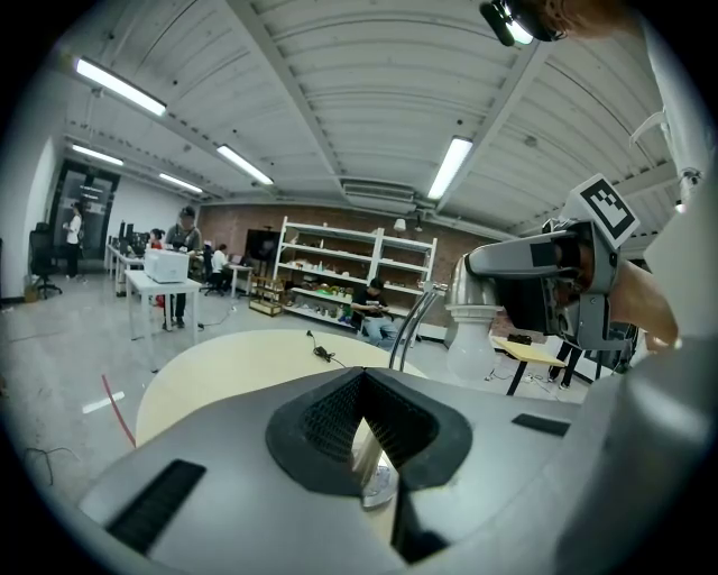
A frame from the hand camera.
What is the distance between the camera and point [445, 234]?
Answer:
From the viewpoint of this photo, point [445, 234] is 3.31 m away.
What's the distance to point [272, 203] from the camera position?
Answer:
Looking through the camera, point [272, 203] is about 3.78 m away.
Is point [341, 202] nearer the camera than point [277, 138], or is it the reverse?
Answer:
Depth-wise, of point [341, 202] and point [277, 138], the nearer is point [277, 138].
